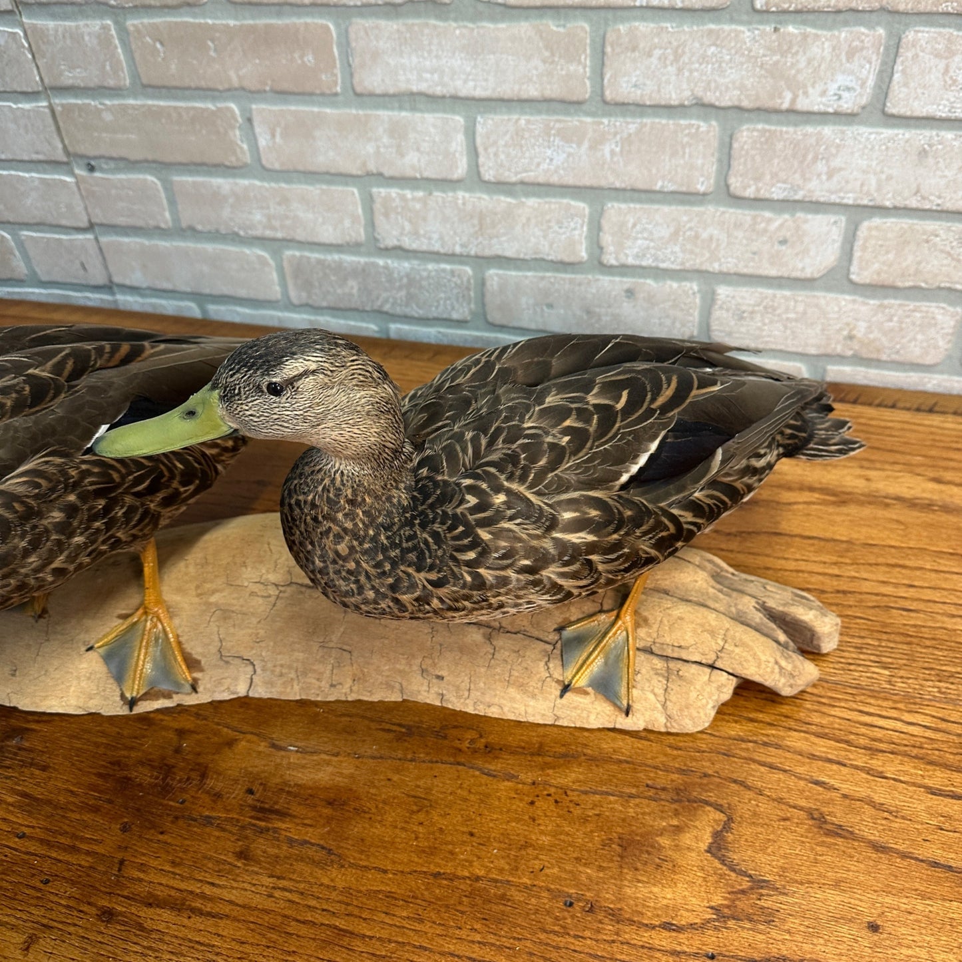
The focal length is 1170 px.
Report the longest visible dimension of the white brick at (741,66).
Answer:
7.6 inches
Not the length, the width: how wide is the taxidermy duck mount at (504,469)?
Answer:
7.8 inches
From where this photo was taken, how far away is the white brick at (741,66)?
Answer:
32.3 inches
